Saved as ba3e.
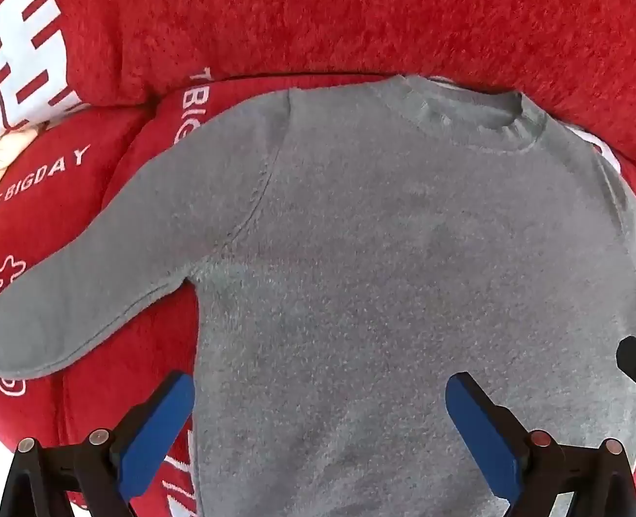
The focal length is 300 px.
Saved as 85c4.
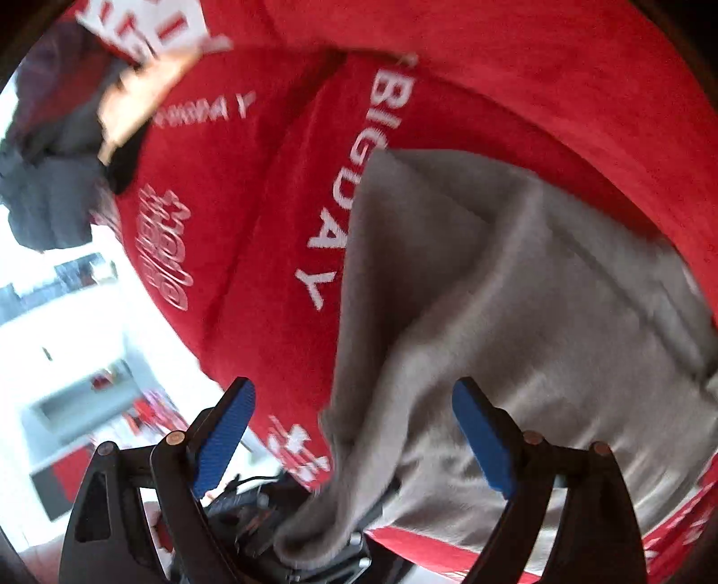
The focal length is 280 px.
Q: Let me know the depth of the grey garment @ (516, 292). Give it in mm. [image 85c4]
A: Approx. 146 mm
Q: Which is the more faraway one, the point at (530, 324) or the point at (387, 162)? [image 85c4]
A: The point at (387, 162)
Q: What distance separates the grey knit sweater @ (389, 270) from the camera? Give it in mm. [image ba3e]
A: Approx. 186 mm
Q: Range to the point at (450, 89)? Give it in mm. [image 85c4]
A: Approx. 136 mm
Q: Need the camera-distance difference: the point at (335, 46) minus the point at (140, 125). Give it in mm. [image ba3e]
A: Approx. -73 mm
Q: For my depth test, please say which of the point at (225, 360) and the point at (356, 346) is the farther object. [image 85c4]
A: The point at (225, 360)
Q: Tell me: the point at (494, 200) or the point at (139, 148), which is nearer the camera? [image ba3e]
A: The point at (494, 200)
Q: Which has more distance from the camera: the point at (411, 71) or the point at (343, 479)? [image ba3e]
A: The point at (411, 71)
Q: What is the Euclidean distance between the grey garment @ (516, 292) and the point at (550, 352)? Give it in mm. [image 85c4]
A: Approx. 44 mm
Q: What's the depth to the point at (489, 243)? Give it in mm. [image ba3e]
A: Approx. 187 mm
